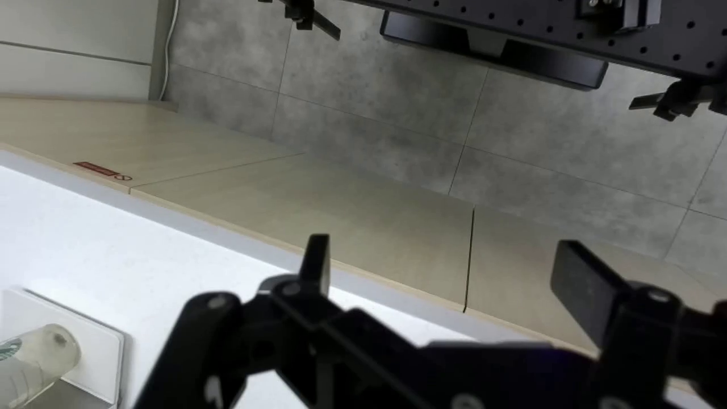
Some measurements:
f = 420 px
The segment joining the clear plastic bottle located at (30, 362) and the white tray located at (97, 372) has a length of 7.6 cm.
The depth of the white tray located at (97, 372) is 51.2 cm.
